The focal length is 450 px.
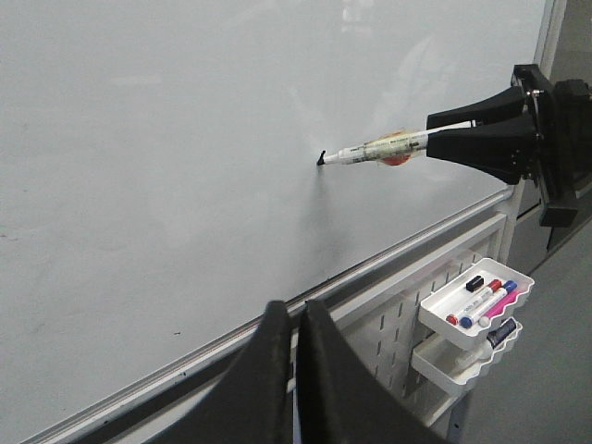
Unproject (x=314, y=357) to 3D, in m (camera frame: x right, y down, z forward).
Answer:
(0.003, 0.028, 0.085)

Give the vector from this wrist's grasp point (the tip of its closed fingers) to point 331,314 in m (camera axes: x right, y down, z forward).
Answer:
(0.039, 0.087, 0.382)

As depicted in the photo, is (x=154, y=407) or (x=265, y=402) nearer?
(x=265, y=402)

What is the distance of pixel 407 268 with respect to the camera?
584 mm

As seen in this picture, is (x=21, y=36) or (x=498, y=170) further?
(x=498, y=170)

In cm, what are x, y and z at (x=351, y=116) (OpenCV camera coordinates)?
(4.9, -7.9, 41.0)

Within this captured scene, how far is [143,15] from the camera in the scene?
26.1 centimetres

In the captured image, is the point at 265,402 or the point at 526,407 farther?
the point at 526,407

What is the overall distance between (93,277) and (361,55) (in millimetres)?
275

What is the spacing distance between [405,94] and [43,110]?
330 mm

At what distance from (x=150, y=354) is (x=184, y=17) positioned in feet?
0.771

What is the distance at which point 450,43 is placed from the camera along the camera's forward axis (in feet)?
1.585

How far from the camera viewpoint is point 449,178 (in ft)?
1.898

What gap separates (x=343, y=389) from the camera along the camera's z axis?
74 mm

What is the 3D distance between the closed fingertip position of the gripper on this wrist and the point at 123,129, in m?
0.202

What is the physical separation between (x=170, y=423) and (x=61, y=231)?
195 millimetres

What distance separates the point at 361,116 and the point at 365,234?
0.133m

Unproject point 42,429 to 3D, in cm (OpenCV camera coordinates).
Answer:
(-16.4, 14.5, 29.6)

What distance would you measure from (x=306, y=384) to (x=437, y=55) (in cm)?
45.2

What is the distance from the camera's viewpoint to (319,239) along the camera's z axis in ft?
1.422

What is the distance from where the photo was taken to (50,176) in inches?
9.92

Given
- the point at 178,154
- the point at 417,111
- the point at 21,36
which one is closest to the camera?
the point at 21,36

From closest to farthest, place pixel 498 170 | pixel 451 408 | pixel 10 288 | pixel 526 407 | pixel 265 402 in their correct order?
pixel 265 402
pixel 10 288
pixel 498 170
pixel 451 408
pixel 526 407

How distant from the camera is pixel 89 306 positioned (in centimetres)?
29.1

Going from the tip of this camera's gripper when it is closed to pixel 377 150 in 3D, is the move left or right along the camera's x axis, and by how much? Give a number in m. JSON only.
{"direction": "right", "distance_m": 0.068}

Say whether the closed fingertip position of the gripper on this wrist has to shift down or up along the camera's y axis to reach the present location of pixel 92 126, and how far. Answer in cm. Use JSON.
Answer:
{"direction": "up", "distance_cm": 7.7}

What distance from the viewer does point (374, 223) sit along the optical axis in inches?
19.36
